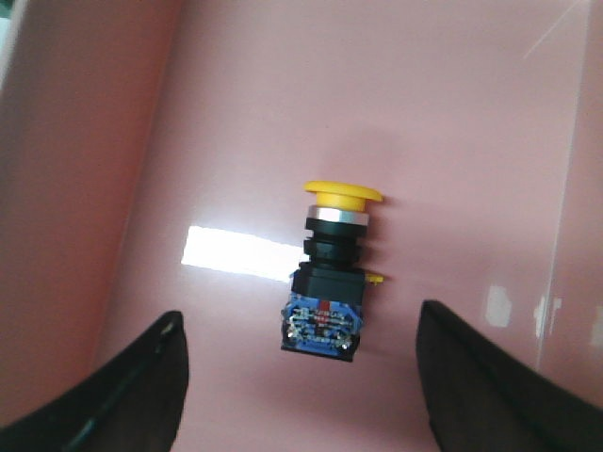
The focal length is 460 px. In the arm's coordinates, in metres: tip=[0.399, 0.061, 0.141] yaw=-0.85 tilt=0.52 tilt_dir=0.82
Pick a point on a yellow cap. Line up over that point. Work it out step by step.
Yellow cap: pixel (337, 195)
Going straight down, the gripper lands at: (321, 318)
Error right in the image ~ 0.009 m
Error up in the image ~ 0.056 m
Image right, in the arm's axes = (cos(yaw), sin(yaw)) = (cos(-0.85), sin(-0.85)) = (0.660, -0.751)
Image up, in the arm's axes = (-sin(yaw), cos(yaw)) = (0.751, 0.660)
Move = error right * image right + error up * image up = 0.009 * (0.660, -0.751) + 0.056 * (0.751, 0.660) = (0.048, 0.030) m
New position = tip + move = (0.399, 0.061) + (0.048, 0.030) = (0.447, 0.091) m
Length of the move = sqrt(0.048**2 + 0.030**2) = 0.057 m
Lined up to begin with (within 0.02 m)? 0.057 >= 0.02, so no
